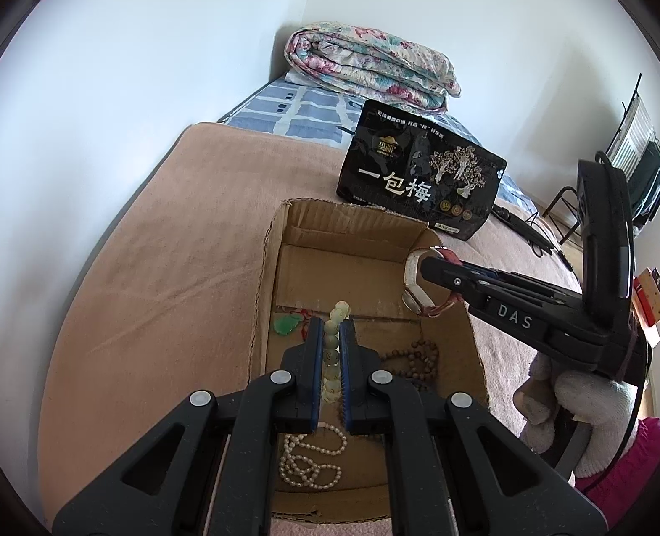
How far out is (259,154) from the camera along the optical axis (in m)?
0.392

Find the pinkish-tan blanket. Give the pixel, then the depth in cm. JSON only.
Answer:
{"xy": [160, 269], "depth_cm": 22.6}

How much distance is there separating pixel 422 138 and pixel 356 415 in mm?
341

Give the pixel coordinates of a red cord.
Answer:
(304, 332)

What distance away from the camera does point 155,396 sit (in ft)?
0.512

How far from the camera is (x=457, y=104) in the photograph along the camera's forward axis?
1.250 m

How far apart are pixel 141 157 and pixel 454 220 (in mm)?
477

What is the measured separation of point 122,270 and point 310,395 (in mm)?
257

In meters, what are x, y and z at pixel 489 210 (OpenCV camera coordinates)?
(0.246, -0.087, 0.340)

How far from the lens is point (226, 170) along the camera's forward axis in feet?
1.145

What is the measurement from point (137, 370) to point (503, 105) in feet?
6.657

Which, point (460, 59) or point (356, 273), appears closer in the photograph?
point (356, 273)

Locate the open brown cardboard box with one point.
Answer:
[282,231]

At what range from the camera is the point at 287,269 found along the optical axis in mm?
261

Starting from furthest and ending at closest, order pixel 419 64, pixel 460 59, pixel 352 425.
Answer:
pixel 460 59
pixel 419 64
pixel 352 425

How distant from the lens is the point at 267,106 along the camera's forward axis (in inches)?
24.21

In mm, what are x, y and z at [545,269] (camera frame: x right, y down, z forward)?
(478, 8, 427)

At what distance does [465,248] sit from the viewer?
380 mm

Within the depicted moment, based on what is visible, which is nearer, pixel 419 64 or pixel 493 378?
pixel 493 378

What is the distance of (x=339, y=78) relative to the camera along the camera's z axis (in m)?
0.821
